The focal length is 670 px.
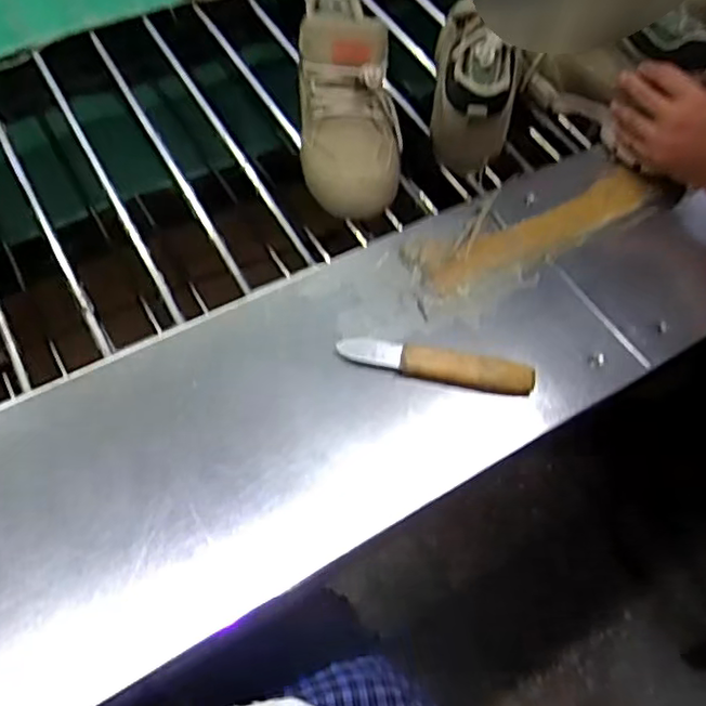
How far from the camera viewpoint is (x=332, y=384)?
53.8 cm

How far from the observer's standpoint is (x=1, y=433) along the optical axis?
19.46 inches

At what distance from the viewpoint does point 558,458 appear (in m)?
1.286

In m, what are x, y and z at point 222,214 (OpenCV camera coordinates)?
(-0.236, -0.250, 1.204)

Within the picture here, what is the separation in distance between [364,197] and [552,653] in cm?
89.8

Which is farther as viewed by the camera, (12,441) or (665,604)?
(665,604)

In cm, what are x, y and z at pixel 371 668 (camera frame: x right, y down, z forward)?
(1.7, 28.2, 59.6)

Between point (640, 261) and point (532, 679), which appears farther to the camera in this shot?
point (532, 679)

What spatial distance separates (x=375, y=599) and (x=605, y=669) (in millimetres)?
410

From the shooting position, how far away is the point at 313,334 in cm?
57.2

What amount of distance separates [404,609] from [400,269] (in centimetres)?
74.6

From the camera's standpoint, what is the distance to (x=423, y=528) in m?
1.190

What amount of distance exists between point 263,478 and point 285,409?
58 mm

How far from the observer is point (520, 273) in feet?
2.033

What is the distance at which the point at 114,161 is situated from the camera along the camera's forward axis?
108.0cm

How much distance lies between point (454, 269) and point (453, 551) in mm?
718

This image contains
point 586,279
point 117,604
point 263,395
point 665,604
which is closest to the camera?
point 117,604

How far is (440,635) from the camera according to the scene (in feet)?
3.747

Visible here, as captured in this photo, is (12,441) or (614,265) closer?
(12,441)

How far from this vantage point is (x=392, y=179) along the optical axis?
26.10 inches

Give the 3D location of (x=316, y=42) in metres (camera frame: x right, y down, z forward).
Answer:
(-0.036, -0.304, 0.653)

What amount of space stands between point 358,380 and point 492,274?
172 mm

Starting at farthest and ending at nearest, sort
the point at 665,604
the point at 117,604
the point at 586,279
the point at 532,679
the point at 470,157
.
the point at 665,604
the point at 532,679
the point at 470,157
the point at 586,279
the point at 117,604
